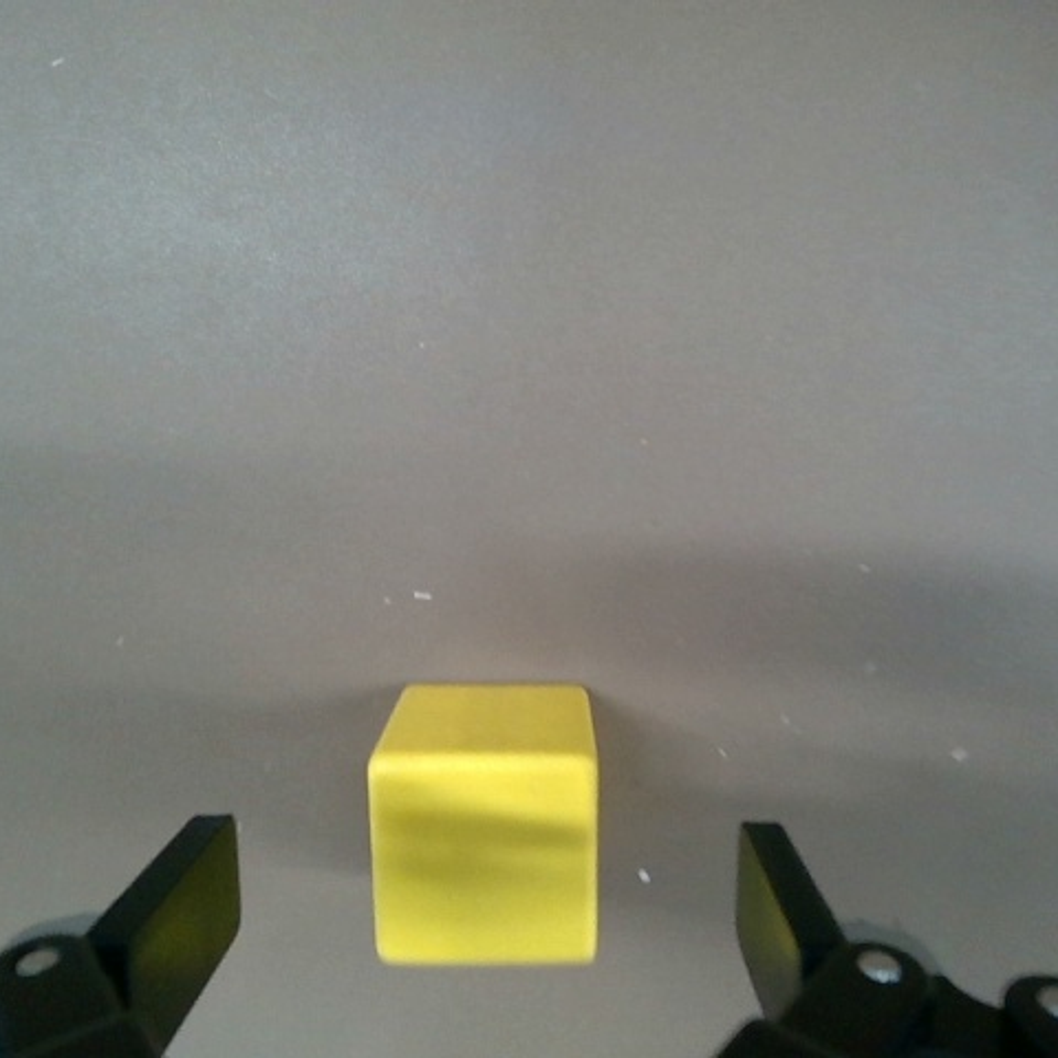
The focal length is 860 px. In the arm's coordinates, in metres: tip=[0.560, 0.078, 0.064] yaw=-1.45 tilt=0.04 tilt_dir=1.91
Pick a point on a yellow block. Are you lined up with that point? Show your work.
Yellow block: pixel (483, 847)
Spot straight below the gripper: (505, 793)
Offset right in the image ~ -0.006 m
Offset up in the image ~ -0.012 m
Image right, in the arm's axes = (cos(yaw), sin(yaw)) = (cos(-1.45), sin(-1.45)) = (0.121, -0.993)
Image up, in the arm's axes = (-sin(yaw), cos(yaw)) = (0.993, 0.121)
Move = offset right * image right + offset up * image up = -0.006 * (0.121, -0.993) + (-0.012) * (0.993, 0.121) = (-0.013, 0.005) m
Goal = tip + move = (0.560, 0.078) + (-0.013, 0.005) = (0.547, 0.083) m
Distance to move = sqrt((-0.013)**2 + 0.005**2) = 0.014 m
Lined up (within 0.02 m)? 0.014 < 0.02, so yes
